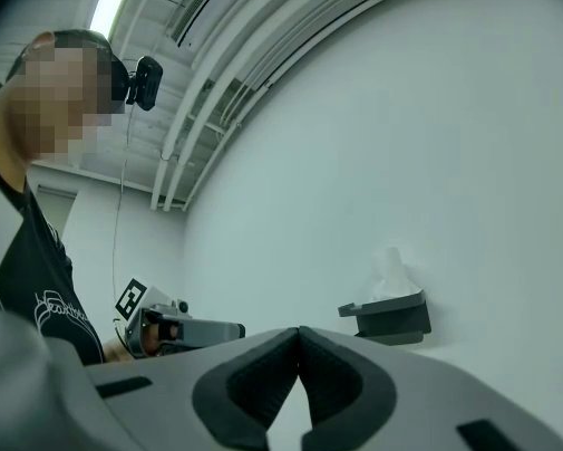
which of the point at 416,203 and the point at 327,97 does the camera see from farther away
Probably the point at 327,97.
distance camera the point at 170,243
Report lengths in cm.
Roughly 203.1 cm from the viewpoint.
Give me the range from the camera to the point at 349,325. Report lengths in cm.
36.3 cm or so.
From this vantage point, how far off is the point at 281,255, in cm?
About 62.3 cm from the camera.
The point at 232,174 is how far from the camera, in cm?
Estimated at 123.4 cm.
